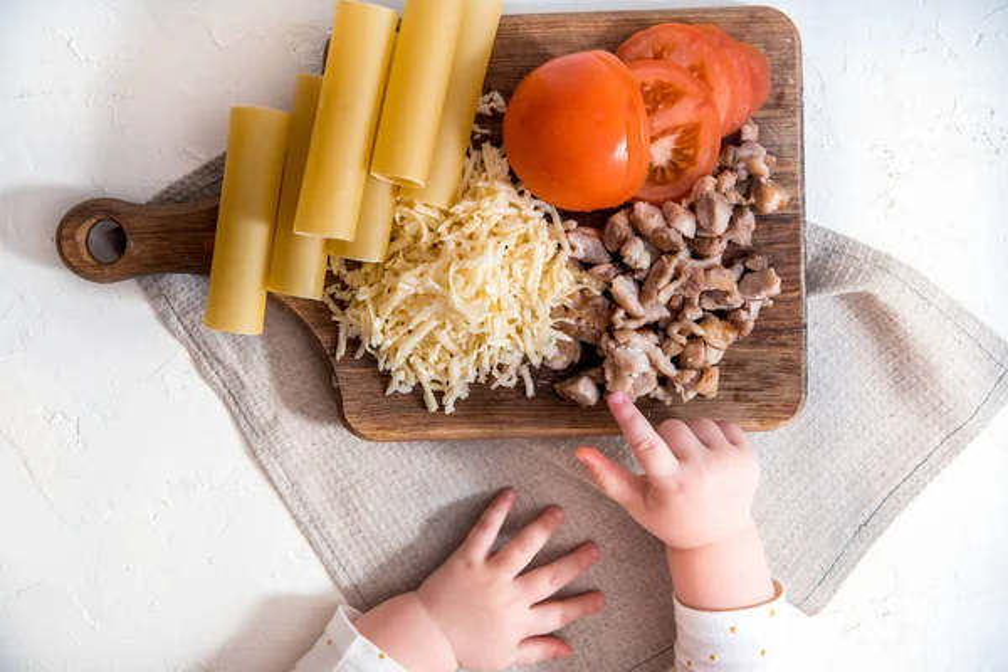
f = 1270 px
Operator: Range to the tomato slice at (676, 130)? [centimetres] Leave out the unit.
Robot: 55.4
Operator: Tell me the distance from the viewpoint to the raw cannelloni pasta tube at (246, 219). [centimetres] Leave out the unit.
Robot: 56.9
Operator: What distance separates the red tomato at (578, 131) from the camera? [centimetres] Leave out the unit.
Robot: 53.4
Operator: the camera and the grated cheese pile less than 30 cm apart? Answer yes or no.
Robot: no
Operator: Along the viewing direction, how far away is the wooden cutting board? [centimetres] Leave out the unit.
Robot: 59.0
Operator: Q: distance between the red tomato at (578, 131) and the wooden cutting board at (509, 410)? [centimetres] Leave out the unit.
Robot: 13.6
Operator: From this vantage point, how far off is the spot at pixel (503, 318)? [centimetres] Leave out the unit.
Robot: 55.6
